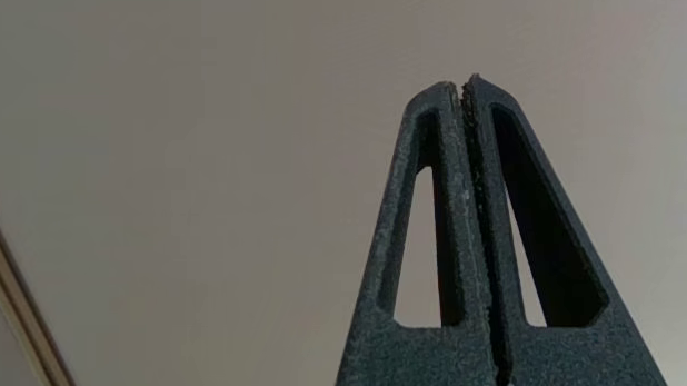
Question: How far away does pixel (516, 75) sit from the point where this was shot?
Answer: roughly 21.4 inches

Question: How far away does pixel (580, 75) sit from the point where this was shot?
Answer: roughly 21.0 inches

Question: How far away does pixel (270, 279) sit from the point where this was shot?
Answer: roughly 28.8 inches

Question: How far away does pixel (609, 155) sit from the point where this was shot?
Answer: roughly 22.8 inches

Question: How far away does pixel (332, 63) sit from the point where this was shot?
Answer: roughly 22.1 inches

Question: How far away does pixel (430, 69) sit from the point where this was shot?
Answer: roughly 21.7 inches

